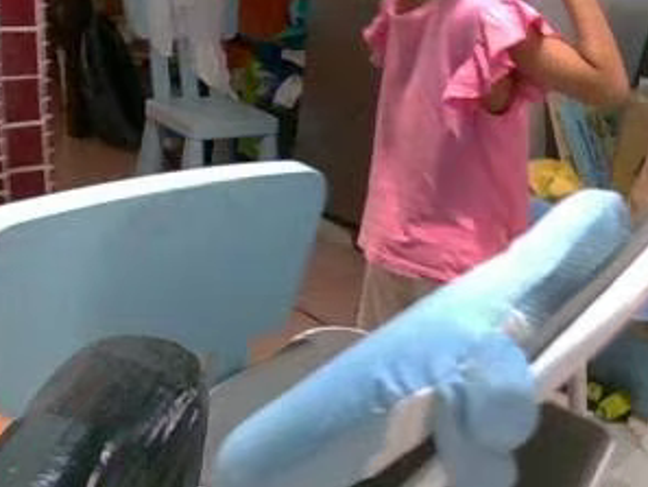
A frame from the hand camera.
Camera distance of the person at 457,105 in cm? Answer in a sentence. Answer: The distance between the lens and the person at 457,105 is 104.9 centimeters.
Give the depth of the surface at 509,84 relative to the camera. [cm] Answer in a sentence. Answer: The z-distance from the camera to the surface at 509,84 is 105.8 centimeters.
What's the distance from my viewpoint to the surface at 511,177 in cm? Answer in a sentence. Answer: The distance between the lens and the surface at 511,177 is 111.1 centimeters.
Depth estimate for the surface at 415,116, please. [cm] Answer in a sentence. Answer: In this image, the depth of the surface at 415,116 is roughly 110.6 centimeters.
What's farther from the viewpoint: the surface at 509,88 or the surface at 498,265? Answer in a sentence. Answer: Seen from the camera, of the surface at 509,88 and the surface at 498,265 the further one is the surface at 509,88.
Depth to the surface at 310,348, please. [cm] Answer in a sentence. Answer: The distance between the lens and the surface at 310,348 is 97.0 centimeters.
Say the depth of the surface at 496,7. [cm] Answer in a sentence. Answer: The distance from the camera to the surface at 496,7 is 103.2 centimeters.
